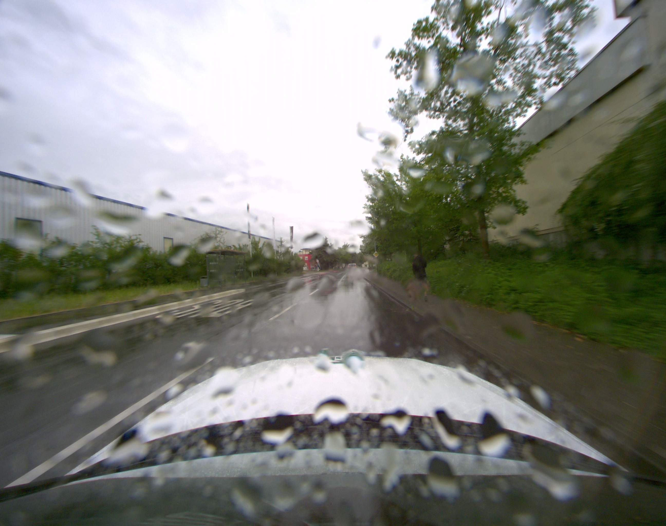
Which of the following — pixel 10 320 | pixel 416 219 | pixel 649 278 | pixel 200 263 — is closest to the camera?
pixel 649 278

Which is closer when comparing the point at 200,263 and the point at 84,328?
the point at 84,328

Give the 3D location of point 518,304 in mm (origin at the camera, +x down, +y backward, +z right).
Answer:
(990, -5856, 4259)

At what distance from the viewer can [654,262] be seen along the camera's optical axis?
18.6 feet

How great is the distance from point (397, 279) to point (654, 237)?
47.3 ft

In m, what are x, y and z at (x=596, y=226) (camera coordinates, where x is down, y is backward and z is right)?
(-0.84, -6.01, 6.24)

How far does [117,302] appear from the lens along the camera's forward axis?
10.4 m

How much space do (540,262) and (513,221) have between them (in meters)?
5.96

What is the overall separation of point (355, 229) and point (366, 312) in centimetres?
2588

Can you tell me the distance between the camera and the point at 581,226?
6.34 m

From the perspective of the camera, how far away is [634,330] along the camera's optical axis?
11.9 feet

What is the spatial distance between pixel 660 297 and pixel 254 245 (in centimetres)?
2783

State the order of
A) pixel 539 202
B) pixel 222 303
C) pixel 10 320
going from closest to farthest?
pixel 10 320, pixel 222 303, pixel 539 202

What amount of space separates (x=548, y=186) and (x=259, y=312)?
1290 centimetres

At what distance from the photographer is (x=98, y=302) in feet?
32.1

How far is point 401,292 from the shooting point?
39.2ft

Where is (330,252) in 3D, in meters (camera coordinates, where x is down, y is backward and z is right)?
(-2.80, -76.46, -2.21)

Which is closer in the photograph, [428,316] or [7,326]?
[428,316]

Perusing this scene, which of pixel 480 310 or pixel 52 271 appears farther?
pixel 52 271

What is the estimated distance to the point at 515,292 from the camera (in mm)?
6317

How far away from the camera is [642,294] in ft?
14.9

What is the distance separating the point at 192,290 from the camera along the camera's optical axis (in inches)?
578

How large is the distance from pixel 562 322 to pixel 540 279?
1.48 metres
